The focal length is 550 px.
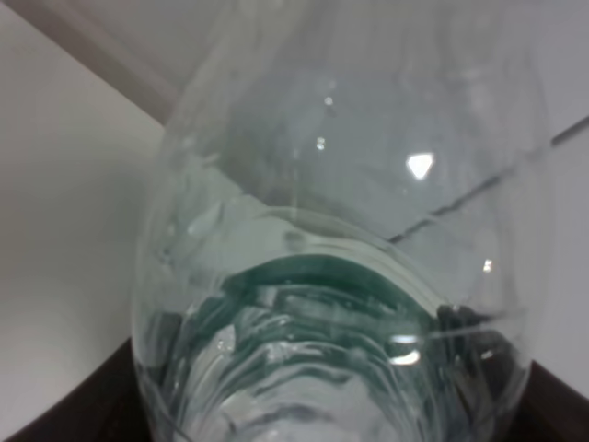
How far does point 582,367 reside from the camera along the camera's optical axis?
0.344 meters

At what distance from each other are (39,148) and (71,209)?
0.033 metres

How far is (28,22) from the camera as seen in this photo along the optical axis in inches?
11.33

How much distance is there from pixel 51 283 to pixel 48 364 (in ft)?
0.113

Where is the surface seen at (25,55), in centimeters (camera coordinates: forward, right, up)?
(27.8, -13.3, 8.4)

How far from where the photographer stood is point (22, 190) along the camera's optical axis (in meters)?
0.251

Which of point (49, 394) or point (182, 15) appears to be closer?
point (49, 394)

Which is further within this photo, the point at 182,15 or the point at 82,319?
the point at 182,15

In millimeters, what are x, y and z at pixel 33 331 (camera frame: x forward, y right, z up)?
(230, -106, -44)

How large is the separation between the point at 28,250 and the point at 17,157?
46mm

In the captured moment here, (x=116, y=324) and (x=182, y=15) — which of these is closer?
(x=116, y=324)

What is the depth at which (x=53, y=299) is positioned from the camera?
9.40 inches

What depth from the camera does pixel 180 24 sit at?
32.6cm

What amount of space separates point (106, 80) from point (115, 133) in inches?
1.34

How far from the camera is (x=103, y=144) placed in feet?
0.909

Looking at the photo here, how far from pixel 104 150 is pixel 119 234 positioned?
45 millimetres

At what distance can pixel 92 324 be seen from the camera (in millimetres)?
241

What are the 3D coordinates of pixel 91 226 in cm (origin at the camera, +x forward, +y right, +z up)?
(25.8, -9.3, -0.1)

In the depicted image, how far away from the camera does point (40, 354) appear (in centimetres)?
22.8

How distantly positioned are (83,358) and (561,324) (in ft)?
0.934

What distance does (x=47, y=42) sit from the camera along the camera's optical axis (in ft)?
0.943
